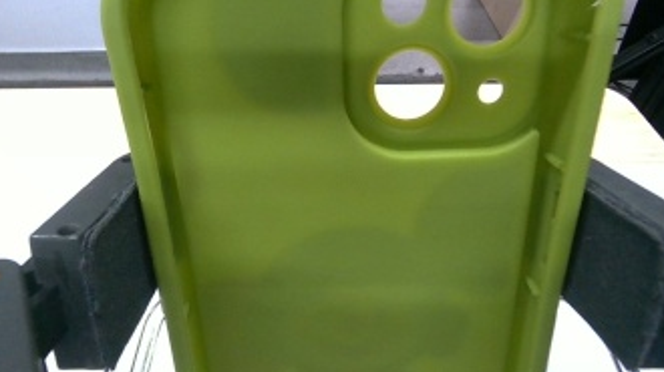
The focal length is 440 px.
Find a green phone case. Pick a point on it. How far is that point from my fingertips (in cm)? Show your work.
Where the fingertips would meet: at (345, 165), depth ≈ 11.2 cm
Green phone case: at (359, 202), depth ≈ 8.1 cm
Forward = object depth - fingertip depth = 8.1 - 11.2 = -3.1 cm
Right of the fingertips ≈ 0.0 cm
Down from the fingertips ≈ 0.5 cm
Straight-line distance = √(forward² + right² + down²) = √((-3.1)² + 0.0² + 0.5²) = 3.1 cm
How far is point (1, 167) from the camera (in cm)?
23.8
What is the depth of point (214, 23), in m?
0.07
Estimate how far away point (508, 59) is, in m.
0.07
